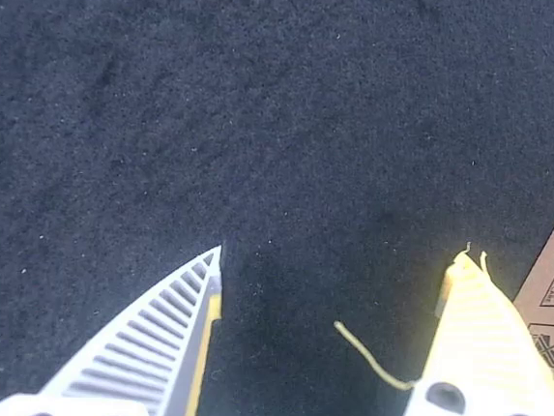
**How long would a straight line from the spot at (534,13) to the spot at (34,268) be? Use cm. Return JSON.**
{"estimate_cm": 25.9}

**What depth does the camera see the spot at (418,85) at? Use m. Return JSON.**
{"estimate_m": 0.198}

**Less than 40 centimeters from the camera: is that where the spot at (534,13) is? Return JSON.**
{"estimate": true}

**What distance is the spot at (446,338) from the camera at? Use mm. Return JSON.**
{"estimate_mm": 98}

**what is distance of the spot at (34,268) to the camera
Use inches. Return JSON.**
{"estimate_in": 5.7}

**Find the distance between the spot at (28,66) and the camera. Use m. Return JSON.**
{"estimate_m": 0.154}

